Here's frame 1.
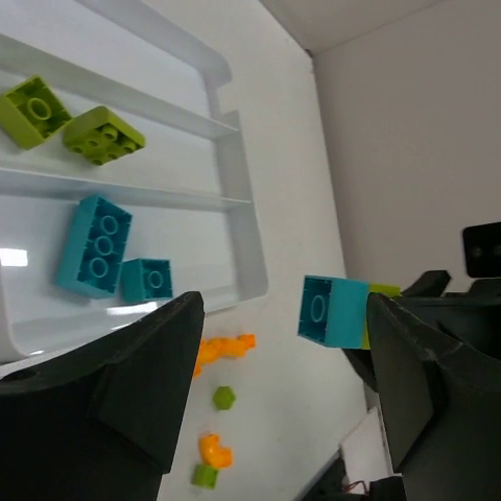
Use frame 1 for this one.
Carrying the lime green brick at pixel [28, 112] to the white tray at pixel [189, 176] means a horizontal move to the right in the frame.
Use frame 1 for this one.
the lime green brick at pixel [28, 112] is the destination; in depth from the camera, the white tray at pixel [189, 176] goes closer
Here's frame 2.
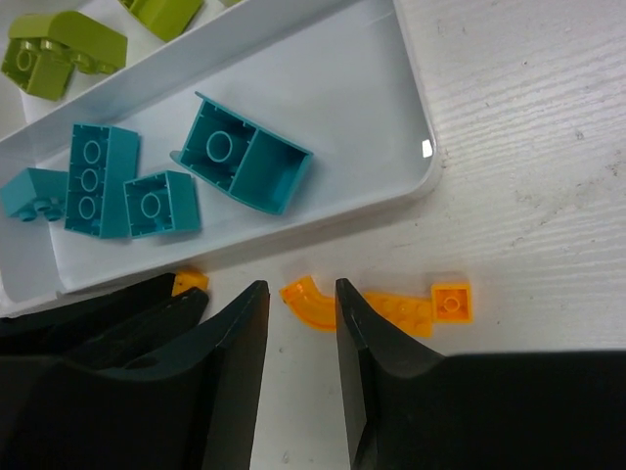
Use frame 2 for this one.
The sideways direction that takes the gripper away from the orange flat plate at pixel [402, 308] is left.
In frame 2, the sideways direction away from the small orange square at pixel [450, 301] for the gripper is left.
